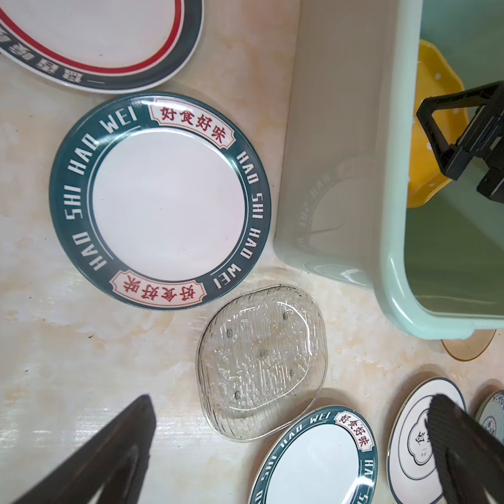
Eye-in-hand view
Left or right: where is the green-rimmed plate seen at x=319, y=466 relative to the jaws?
Right
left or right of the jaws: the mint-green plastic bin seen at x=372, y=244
Right
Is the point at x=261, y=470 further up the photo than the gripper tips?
No
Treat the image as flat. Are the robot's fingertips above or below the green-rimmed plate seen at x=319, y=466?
Above
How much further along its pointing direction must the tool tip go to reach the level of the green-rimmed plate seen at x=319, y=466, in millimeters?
137 millimeters
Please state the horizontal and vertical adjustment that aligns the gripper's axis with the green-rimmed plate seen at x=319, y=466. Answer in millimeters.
Right 36 millimeters, down 298 millimeters
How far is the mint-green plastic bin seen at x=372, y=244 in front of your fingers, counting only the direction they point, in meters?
0.070 meters
